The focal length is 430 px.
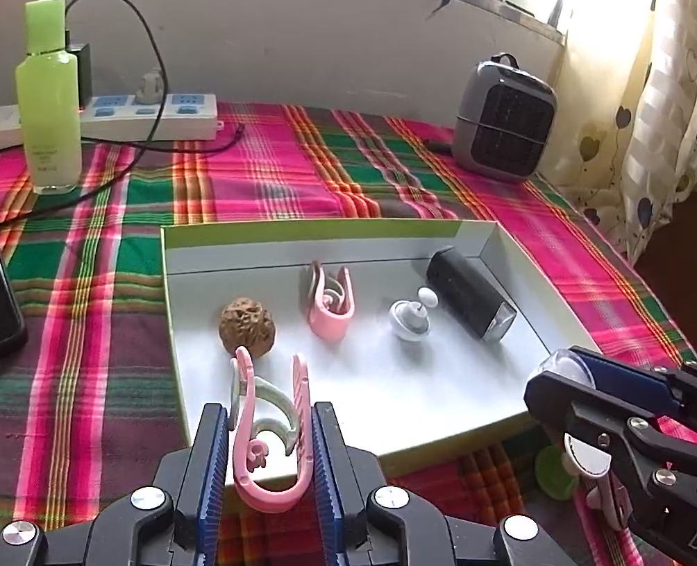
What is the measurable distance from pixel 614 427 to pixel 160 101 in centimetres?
44.0

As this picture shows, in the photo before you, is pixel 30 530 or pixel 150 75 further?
pixel 150 75

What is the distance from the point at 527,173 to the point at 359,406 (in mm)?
395

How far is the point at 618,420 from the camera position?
0.391ft

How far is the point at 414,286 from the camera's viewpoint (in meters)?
0.28

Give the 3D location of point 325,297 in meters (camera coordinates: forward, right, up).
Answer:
(0.229, -0.012, -0.008)

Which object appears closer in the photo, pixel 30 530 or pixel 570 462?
pixel 30 530

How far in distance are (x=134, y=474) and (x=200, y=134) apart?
0.33 m

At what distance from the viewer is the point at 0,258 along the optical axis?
19.3cm

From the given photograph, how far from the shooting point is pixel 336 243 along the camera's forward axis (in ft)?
0.87

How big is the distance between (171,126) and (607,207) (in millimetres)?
750

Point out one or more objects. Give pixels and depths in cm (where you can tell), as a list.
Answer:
- plaid cloth [101,322]: 19.6 cm
- white box lid tray [337,245]: 26.7 cm
- small grey heater [507,121]: 43.3 cm
- green bottle [48,100]: 22.4 cm
- pink hair clip [267,447]
- power strip [142,114]: 34.9 cm

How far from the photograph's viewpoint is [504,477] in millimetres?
192

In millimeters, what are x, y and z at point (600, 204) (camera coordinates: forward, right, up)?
(715, 494, 154)

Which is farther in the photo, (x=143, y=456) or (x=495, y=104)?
(x=495, y=104)

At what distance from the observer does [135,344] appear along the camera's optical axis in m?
0.19

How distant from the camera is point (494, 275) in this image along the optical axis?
1.042ft

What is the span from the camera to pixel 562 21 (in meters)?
0.61
